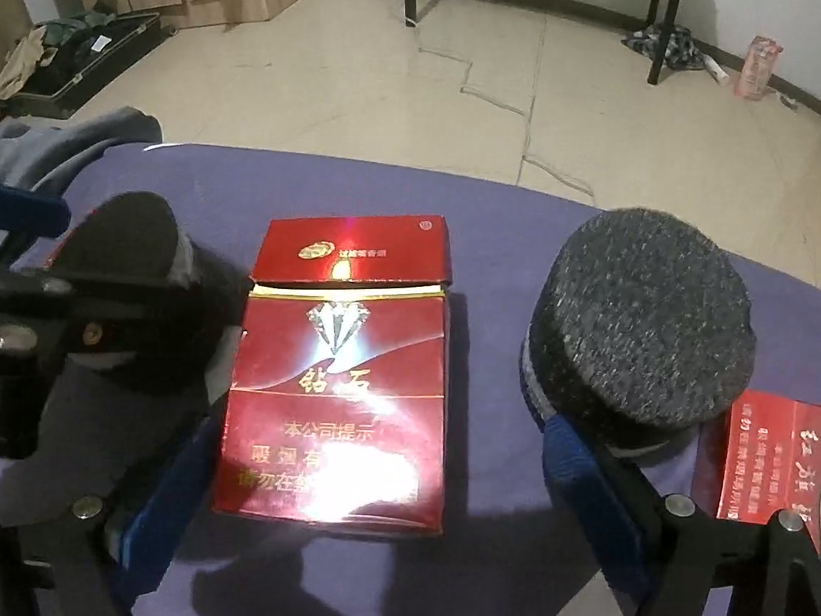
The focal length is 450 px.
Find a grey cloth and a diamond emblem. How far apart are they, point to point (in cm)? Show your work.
Grey cloth: at (11, 153), depth ≈ 23.9 cm
Diamond emblem: at (338, 321), depth ≈ 11.8 cm
Offset in the image plane ≈ 28.8 cm
Depth offset = 23.9 - 11.8 = 12.1 cm
Total distance = sqrt(offset in the image plane^2 + depth offset^2) = sqrt(28.8^2 + 12.1^2) = 31.2 cm
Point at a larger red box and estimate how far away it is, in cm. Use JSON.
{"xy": [334, 418], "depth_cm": 10.5}
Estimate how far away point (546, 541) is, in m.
0.13
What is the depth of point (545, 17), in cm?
141.0
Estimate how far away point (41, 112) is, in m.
1.26
